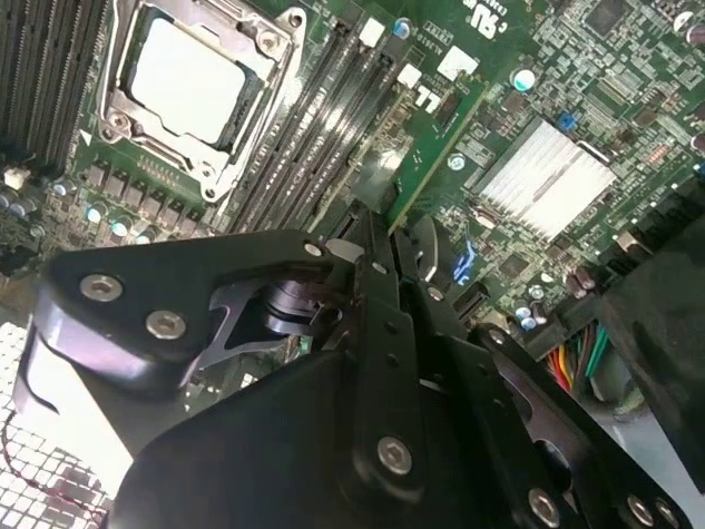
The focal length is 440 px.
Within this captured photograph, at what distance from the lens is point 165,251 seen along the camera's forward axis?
0.089m

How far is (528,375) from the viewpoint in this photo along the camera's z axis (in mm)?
111

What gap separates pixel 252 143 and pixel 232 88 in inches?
1.04

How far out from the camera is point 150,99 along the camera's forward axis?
0.197 metres

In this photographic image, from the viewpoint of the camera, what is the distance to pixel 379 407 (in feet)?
0.238

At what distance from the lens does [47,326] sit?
0.070m

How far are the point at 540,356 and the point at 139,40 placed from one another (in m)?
0.245

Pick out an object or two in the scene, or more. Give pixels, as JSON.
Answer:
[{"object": "ram", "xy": [440, 154]}]

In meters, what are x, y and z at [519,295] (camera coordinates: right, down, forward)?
(0.092, 0.017, 0.245)

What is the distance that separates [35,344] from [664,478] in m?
0.214

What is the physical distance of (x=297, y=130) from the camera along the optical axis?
0.668ft

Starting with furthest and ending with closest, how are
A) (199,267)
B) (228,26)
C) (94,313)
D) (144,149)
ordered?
1. (144,149)
2. (228,26)
3. (199,267)
4. (94,313)

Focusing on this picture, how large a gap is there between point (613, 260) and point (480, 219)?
2.78 inches

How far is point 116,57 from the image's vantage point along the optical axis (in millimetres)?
192

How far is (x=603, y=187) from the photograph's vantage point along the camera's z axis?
0.638ft

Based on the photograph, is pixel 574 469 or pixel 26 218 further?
pixel 26 218

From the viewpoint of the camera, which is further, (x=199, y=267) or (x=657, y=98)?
(x=657, y=98)

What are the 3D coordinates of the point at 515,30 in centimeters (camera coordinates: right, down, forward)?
(6.5, -9.4, 17.5)
